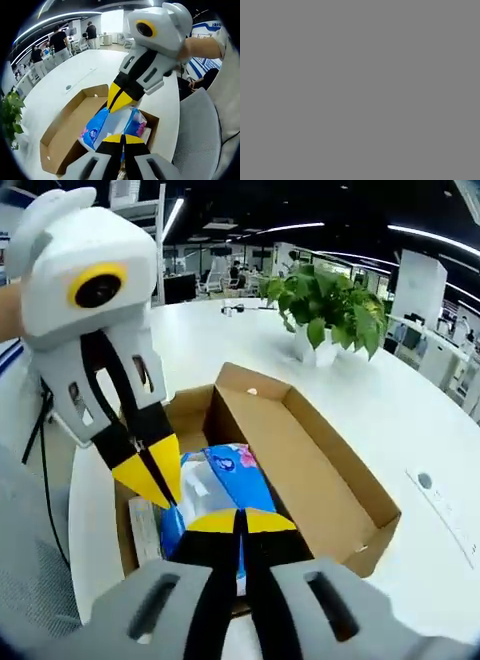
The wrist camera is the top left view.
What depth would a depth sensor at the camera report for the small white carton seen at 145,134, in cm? 18.2
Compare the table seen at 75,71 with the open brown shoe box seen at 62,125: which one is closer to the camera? open brown shoe box
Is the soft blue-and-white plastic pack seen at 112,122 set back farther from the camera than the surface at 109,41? No.
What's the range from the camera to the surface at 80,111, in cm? 24.0
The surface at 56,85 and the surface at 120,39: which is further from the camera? surface at 120,39
